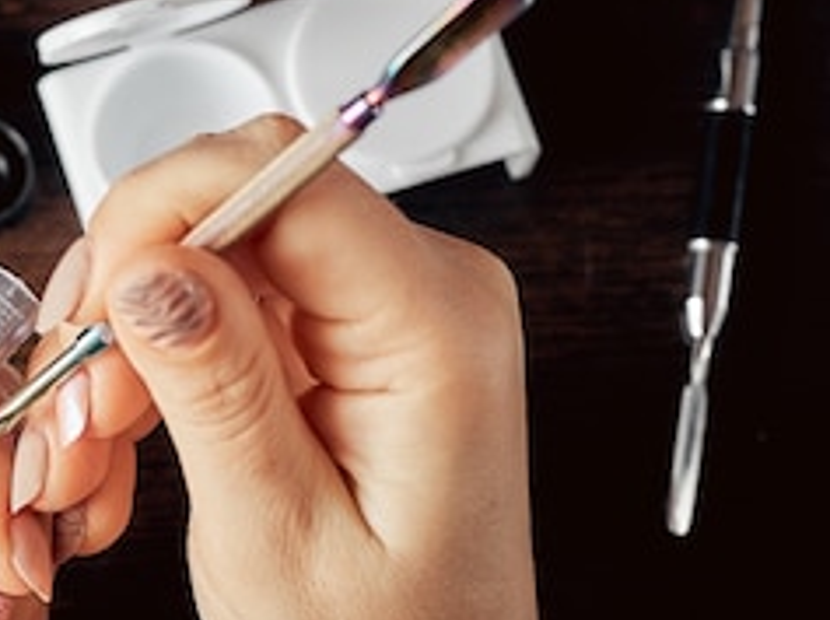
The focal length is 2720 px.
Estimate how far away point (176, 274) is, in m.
0.441
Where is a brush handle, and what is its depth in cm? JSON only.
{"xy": [278, 183], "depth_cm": 44.2}
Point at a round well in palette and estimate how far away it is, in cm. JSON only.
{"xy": [173, 103], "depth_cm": 55.8}
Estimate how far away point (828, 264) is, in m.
0.563
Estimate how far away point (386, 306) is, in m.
0.458
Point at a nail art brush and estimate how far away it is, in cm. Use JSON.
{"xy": [719, 204], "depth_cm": 55.2}
